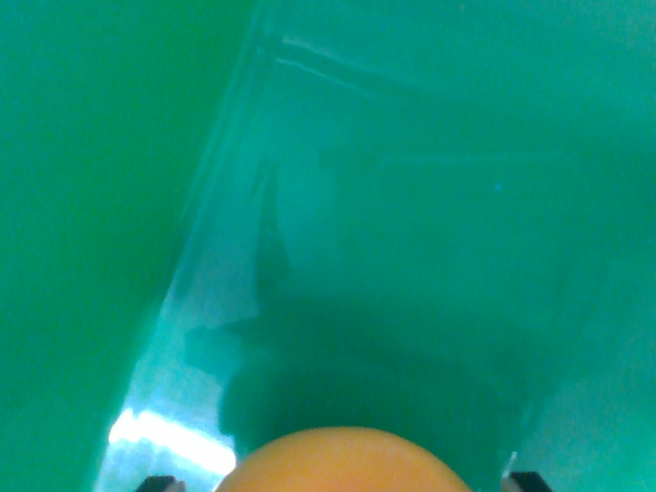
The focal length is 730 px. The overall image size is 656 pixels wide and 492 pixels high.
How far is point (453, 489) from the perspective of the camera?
14.1cm

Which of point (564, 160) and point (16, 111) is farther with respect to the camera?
point (564, 160)

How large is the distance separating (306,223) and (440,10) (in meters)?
0.056

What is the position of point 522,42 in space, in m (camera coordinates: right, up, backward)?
(0.043, 0.045, -0.160)

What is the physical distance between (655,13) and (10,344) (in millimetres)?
144

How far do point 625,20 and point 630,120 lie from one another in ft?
0.070

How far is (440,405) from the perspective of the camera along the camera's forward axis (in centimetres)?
17.0

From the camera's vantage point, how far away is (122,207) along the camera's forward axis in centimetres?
14.3

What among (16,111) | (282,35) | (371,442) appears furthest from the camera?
(282,35)

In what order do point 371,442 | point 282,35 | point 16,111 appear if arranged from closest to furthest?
point 16,111 → point 371,442 → point 282,35

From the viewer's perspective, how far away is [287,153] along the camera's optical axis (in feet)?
0.548

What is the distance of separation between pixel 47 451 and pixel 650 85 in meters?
0.150

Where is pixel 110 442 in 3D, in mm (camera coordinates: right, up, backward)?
(-51, -47, -176)

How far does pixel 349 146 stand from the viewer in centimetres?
16.6

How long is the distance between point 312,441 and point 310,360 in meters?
0.029

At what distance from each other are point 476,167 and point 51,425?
0.345 feet

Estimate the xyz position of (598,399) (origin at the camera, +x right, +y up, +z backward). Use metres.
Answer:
(0.061, -0.035, -0.166)

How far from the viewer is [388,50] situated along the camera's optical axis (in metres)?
0.163

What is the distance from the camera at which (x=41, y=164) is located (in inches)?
4.52

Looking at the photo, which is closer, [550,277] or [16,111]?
[16,111]

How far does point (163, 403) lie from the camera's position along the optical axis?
0.574 feet

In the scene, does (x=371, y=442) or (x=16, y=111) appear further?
(x=371, y=442)

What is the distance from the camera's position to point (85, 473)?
0.175m
